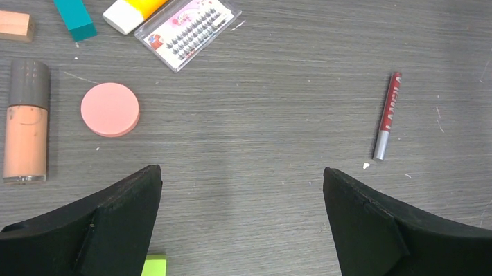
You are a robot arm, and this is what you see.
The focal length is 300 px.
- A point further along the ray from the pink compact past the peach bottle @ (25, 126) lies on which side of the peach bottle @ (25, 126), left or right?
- Left.
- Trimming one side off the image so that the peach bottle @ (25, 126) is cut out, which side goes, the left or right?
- Left.
